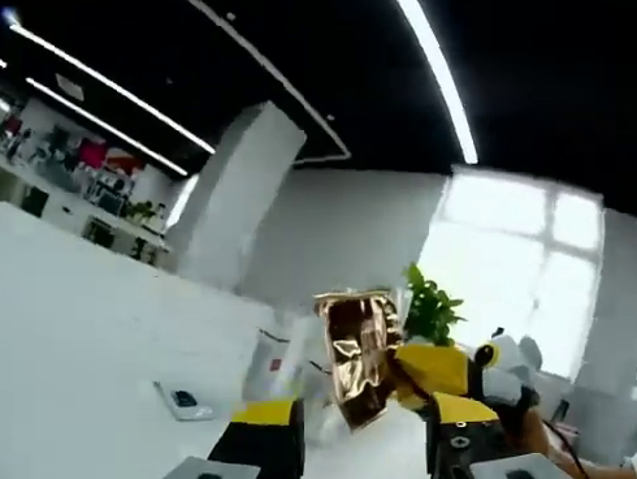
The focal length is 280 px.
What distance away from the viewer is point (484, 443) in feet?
0.173

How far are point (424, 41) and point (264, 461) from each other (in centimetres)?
197.3

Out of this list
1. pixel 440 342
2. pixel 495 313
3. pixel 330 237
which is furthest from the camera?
pixel 330 237

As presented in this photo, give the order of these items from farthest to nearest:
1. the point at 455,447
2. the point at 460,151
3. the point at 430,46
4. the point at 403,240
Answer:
1. the point at 403,240
2. the point at 460,151
3. the point at 430,46
4. the point at 455,447

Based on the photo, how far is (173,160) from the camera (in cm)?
456.2

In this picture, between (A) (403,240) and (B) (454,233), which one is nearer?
(B) (454,233)

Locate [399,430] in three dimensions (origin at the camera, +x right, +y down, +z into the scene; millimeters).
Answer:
(108, 269, 311)

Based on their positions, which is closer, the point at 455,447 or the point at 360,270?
the point at 455,447

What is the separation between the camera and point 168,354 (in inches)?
11.28

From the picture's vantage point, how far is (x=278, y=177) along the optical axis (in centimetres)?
309.3

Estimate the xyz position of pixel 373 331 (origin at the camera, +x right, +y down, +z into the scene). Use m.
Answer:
(0.030, 0.051, 0.144)

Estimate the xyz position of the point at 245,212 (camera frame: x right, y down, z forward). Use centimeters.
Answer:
(-78.6, -29.2, 287.0)

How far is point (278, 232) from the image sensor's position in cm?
387.3

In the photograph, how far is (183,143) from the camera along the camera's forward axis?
4384 millimetres

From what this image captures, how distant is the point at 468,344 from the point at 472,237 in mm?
979

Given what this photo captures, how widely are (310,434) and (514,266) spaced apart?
94.38 inches

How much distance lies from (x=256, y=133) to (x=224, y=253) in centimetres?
130.3

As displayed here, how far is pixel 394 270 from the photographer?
2607 millimetres

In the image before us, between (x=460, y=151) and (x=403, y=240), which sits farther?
(x=403, y=240)

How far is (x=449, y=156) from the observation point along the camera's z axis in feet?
8.921

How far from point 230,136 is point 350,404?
3.298m

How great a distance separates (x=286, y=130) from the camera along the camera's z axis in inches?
119.78

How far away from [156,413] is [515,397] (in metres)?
0.270
